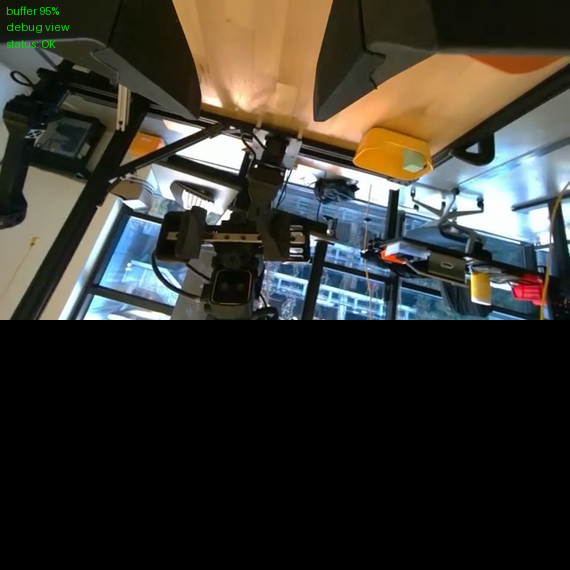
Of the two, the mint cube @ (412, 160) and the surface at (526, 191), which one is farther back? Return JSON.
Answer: {"estimate": "surface at (526, 191)"}
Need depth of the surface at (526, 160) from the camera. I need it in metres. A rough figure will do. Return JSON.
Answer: {"estimate_m": 2.0}
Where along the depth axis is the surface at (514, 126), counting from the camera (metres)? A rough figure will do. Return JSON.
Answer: {"estimate_m": 1.8}
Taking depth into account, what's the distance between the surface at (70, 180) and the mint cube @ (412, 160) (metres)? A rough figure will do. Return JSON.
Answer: {"estimate_m": 3.2}
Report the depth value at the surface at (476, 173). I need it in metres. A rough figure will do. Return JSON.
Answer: {"estimate_m": 2.4}
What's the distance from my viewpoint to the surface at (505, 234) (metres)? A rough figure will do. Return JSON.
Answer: {"estimate_m": 3.4}
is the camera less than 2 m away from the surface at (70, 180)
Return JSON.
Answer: {"estimate": false}
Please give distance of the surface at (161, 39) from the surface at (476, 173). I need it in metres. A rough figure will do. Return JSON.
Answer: {"estimate_m": 2.8}
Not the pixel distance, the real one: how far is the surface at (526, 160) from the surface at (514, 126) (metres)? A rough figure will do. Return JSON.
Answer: {"estimate_m": 0.5}
